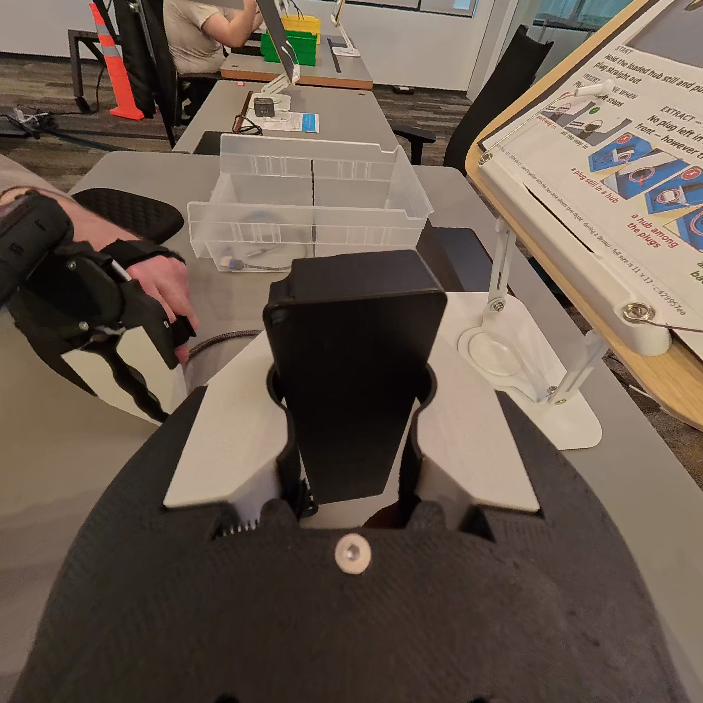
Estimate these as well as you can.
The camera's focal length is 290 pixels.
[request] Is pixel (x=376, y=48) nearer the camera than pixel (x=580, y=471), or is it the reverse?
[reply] pixel (x=580, y=471)
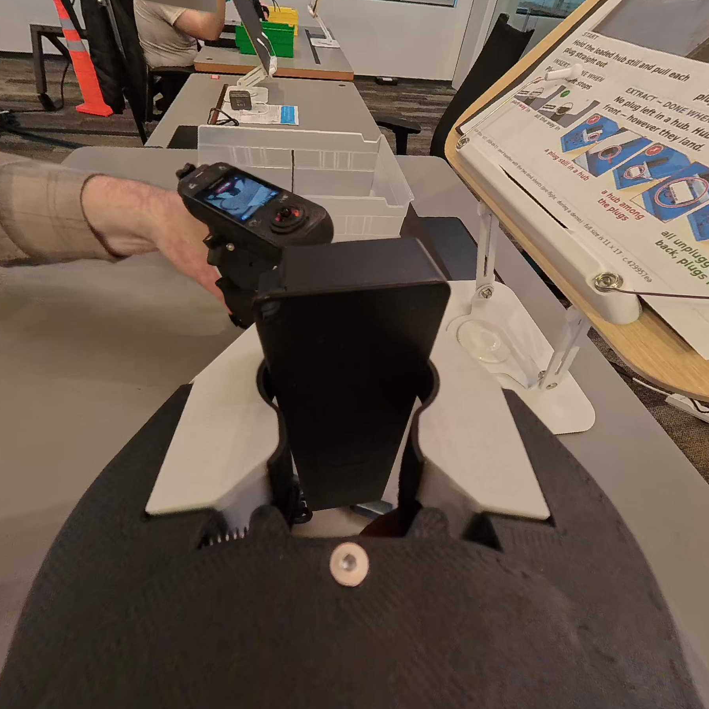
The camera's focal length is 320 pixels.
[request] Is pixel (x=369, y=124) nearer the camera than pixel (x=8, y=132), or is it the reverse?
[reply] pixel (x=369, y=124)
